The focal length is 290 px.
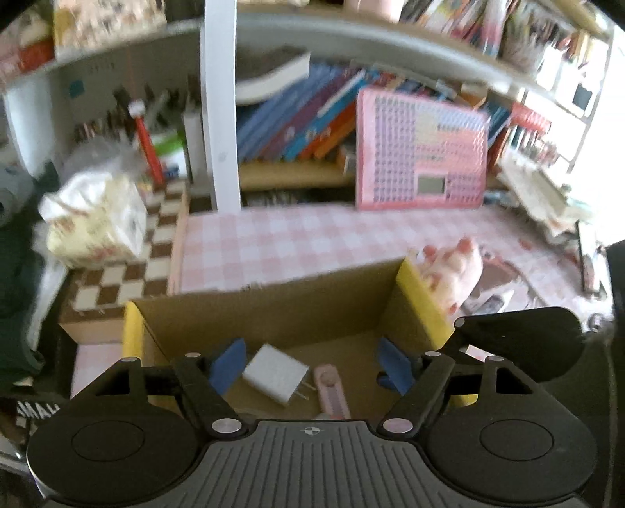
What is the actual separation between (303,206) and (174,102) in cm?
35.5

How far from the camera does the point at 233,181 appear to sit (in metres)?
0.439

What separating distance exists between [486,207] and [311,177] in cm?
42.4

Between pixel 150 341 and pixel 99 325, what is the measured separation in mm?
107

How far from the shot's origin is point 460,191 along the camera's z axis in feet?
1.782

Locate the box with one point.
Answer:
(273,308)

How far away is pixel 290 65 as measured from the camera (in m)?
0.358

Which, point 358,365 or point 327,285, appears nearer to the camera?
point 327,285

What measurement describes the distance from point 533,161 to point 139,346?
34.28 inches

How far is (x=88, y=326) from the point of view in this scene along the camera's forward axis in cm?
24.9

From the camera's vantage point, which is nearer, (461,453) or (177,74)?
(461,453)

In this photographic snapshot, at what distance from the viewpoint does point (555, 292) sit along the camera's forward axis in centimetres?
41.9

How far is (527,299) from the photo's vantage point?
0.398 metres

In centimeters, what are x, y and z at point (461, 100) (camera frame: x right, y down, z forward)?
(31.6, -36.1, 48.6)

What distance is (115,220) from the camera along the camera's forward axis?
26.4cm

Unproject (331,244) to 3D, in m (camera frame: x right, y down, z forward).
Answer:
(0.026, -0.038, 0.436)

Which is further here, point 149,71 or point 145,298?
point 149,71

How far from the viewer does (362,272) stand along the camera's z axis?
0.243 m
